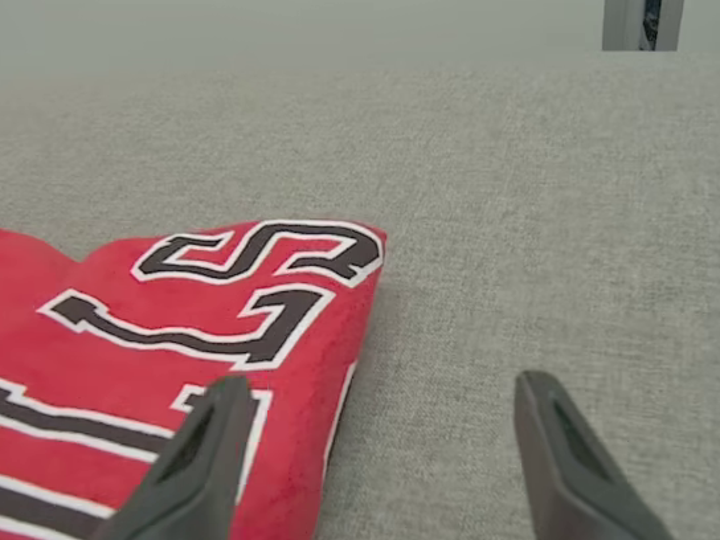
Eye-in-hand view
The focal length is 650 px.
From the camera's point of view, which is nearer: point 354,207 or point 322,471? Point 322,471
Tell me the distance from the viewpoint to point 76,363. Spell it out. Fifteen centimetres
Quick one: point 493,408 or point 24,70, which is farther out from the camera? Point 24,70
how far away is point 76,363 from point 24,70
Spell it out. Eighty-three centimetres
Straight-line distance, point 322,471 to point 264,381? Spell it out. Two centimetres
How far off is point 399,450 from point 354,207? Spell it out. Eleven centimetres
Camera-to-point 264,381 range? Spell it out. Fourteen centimetres
Camera distance of point 399,450? Spell it out. Fifteen centimetres
